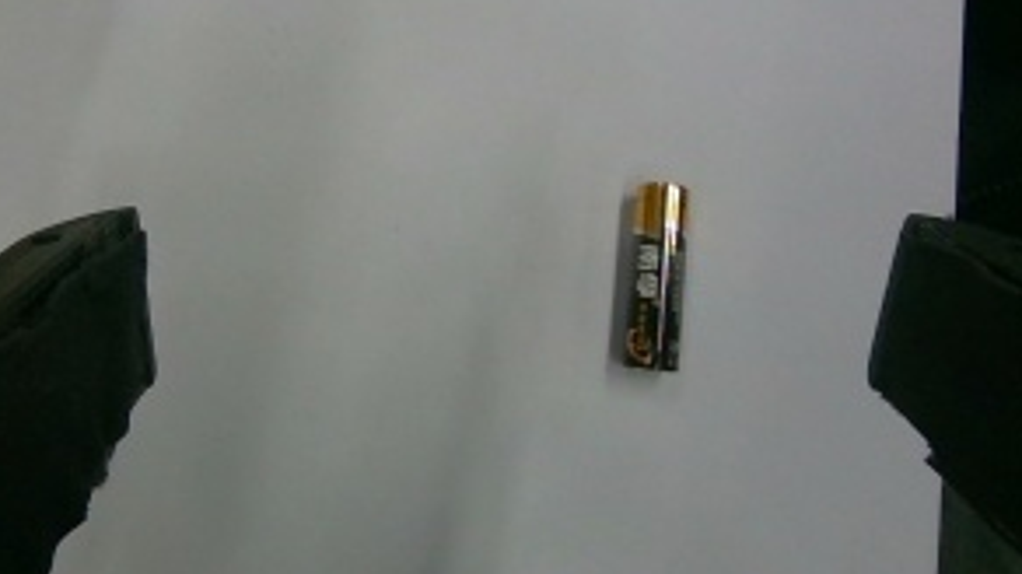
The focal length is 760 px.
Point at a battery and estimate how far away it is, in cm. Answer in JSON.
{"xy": [659, 211], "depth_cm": 20.1}
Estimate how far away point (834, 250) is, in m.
0.211
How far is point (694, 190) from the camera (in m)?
0.214
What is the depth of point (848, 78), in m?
0.221
